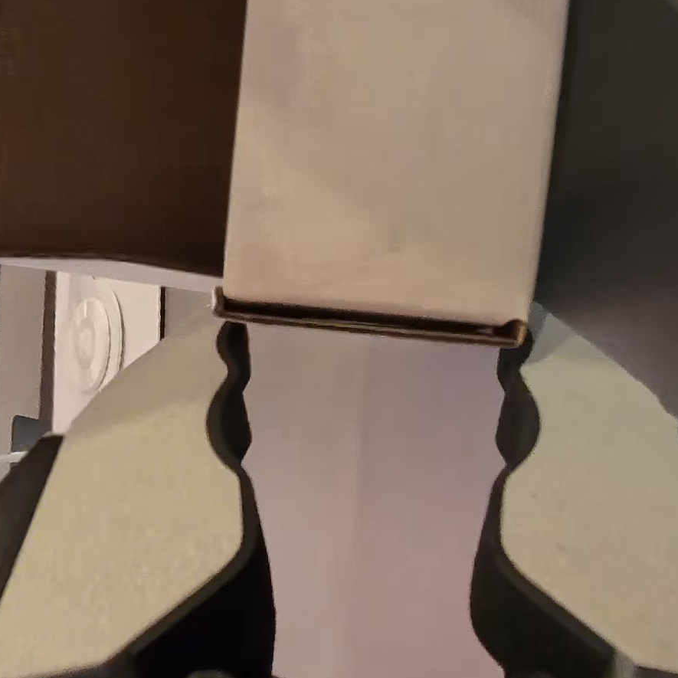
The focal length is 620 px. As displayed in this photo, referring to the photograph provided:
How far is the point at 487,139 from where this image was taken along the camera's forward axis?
98 mm

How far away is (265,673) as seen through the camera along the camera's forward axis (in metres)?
0.125

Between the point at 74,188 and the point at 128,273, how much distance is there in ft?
0.080

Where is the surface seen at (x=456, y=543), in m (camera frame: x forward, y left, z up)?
(0.198, -0.039, -0.068)

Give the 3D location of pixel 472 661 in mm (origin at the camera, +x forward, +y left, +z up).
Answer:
(190, -43, -103)

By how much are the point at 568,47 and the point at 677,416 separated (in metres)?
0.111

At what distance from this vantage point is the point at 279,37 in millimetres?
101

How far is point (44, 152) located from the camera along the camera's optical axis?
0.134 m

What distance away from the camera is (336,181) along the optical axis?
3.95 inches

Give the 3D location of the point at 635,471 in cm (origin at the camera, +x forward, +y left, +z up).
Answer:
(8.0, -4.0, -1.8)

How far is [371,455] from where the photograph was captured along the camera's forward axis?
22.9cm

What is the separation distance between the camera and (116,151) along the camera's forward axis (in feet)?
0.461

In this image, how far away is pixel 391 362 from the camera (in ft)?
0.740

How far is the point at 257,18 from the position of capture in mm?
102
